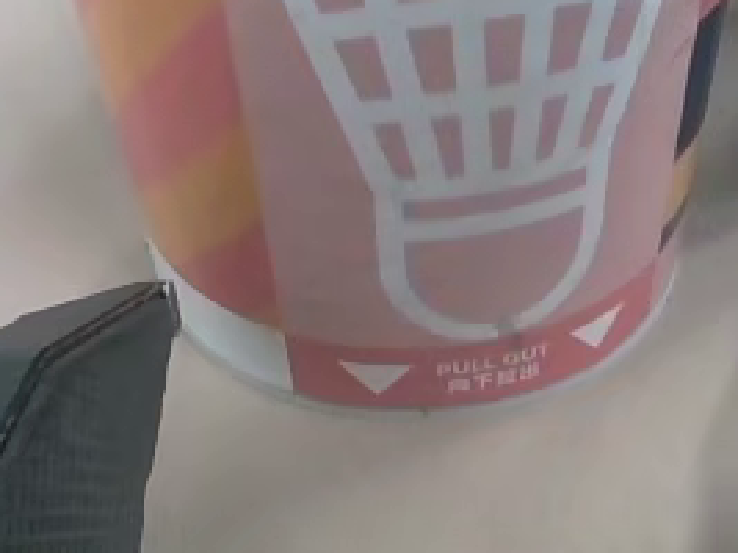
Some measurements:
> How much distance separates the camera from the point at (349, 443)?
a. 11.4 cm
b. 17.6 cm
a.
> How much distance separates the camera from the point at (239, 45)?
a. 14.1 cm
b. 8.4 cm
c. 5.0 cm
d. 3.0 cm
b.
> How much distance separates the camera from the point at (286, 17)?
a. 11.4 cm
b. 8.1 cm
b.
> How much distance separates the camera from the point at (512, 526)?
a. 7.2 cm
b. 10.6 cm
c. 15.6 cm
b.
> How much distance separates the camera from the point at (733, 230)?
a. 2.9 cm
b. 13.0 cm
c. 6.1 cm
b.
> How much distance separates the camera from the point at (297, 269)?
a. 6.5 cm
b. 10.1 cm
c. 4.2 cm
b.
